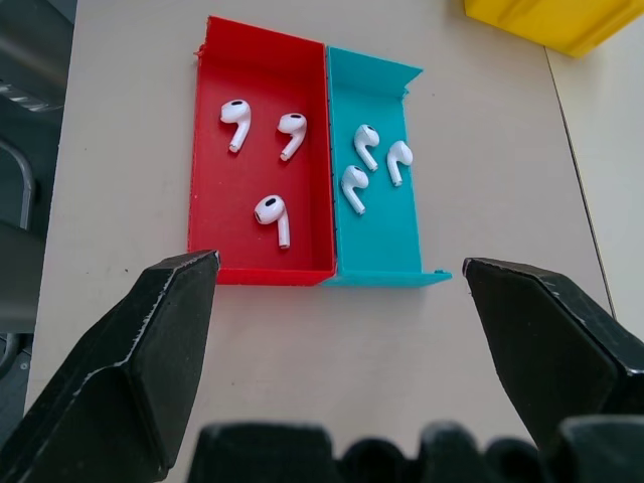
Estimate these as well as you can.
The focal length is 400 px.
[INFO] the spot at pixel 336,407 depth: 21.3 cm
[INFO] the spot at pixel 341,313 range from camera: 23.0 cm
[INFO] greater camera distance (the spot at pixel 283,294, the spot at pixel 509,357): The spot at pixel 283,294
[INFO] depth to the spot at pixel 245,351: 20.6 cm
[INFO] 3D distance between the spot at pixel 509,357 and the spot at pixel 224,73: 22.9 cm
